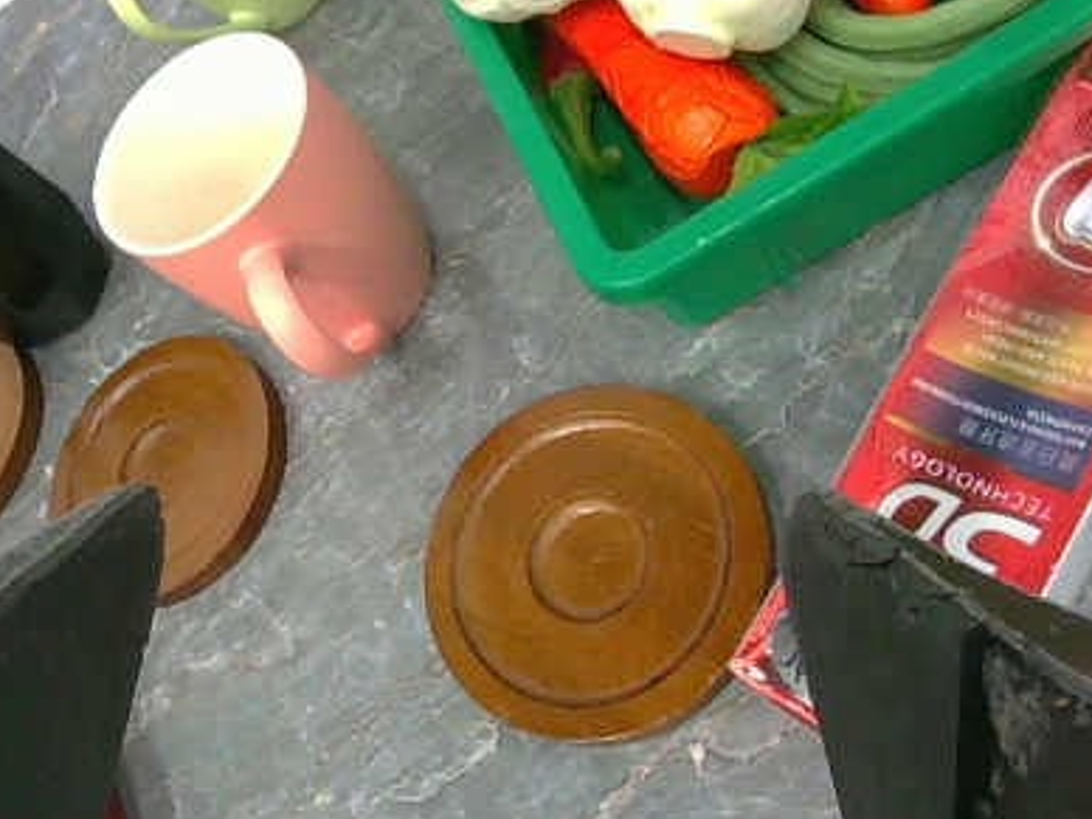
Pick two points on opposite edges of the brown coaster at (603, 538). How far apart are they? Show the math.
Physical size ~ 10.8 cm
Edge pixels: (521, 728), (671, 397)
Size in the image = sqrt((671 - 521)**2 + (728 - 397)**2) = 363 px
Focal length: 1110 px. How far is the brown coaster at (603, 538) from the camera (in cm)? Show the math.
Depth = focal length * physical size / size in the image = 1110 * 10.8 / 363 = 33.0 cm
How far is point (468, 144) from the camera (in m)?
0.434
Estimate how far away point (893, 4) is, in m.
0.342
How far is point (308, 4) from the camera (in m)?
0.506
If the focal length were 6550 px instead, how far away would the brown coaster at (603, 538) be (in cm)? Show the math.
Depth = focal length * physical size / size in the image = 6550 * 10.8 / 363 = 194.9 cm
